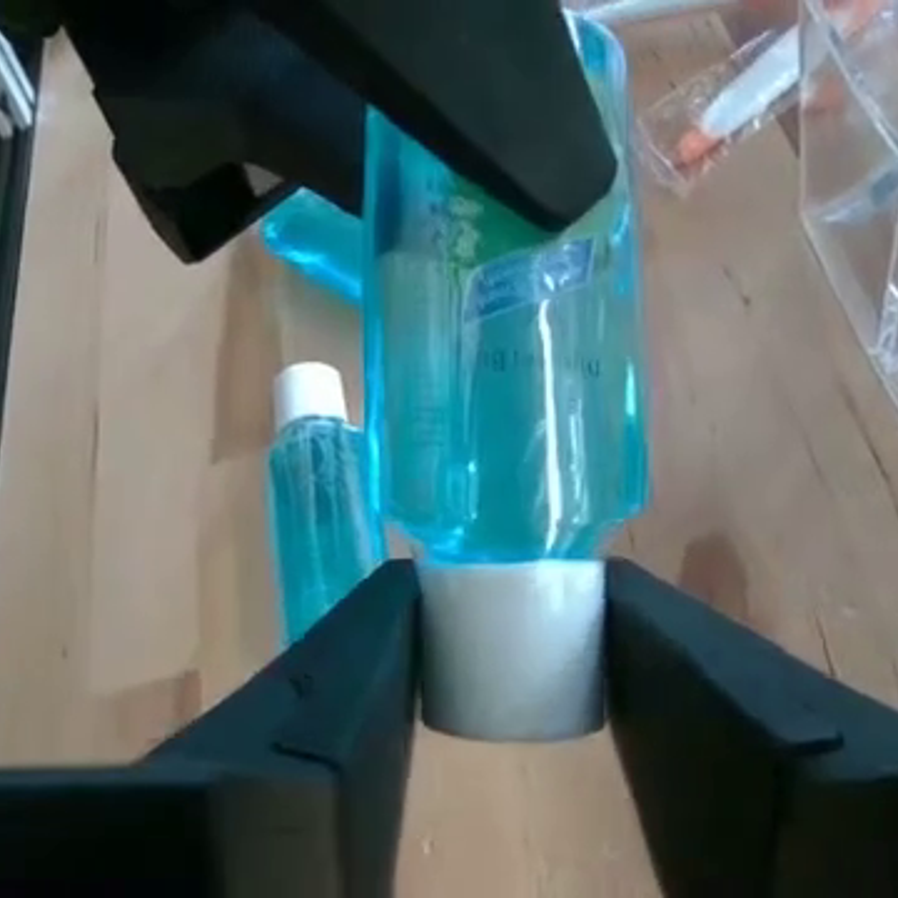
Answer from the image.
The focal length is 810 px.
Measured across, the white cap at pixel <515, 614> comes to 1.9 centimeters.
